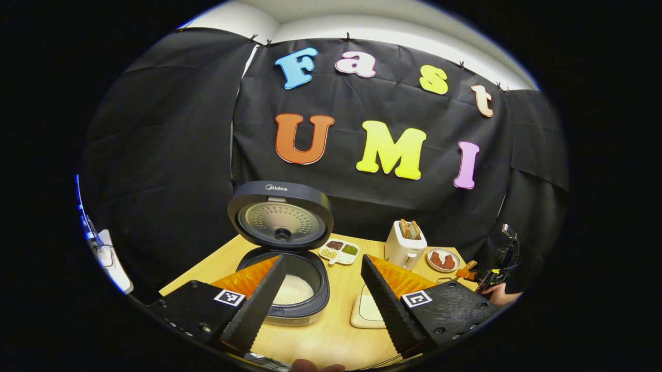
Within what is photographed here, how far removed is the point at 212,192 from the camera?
0.736 metres

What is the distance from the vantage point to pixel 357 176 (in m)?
0.795

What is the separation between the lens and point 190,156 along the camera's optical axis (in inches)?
22.09

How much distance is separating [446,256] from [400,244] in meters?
0.333

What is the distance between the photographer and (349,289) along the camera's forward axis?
42.3 cm

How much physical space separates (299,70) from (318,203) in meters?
0.895

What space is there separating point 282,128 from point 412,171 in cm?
70.8

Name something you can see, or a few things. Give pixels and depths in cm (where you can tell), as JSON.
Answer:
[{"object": "pale wood-grain table", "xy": [316, 341]}, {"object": "rounded cream tray", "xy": [366, 312]}, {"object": "round dark rice cooker", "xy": [289, 289], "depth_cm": 36.6}]

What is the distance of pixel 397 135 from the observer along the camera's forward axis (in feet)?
2.356

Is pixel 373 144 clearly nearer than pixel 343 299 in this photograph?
No

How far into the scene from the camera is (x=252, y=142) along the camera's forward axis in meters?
0.804

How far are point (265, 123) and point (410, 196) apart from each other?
87.9cm

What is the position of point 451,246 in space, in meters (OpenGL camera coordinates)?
(0.734, -0.399, -0.736)

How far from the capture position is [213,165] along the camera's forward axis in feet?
2.326

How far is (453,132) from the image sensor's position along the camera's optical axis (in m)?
0.626

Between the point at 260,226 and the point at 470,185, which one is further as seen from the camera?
the point at 470,185

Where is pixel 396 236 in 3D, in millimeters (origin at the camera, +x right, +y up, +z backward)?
(240, -199, -541)
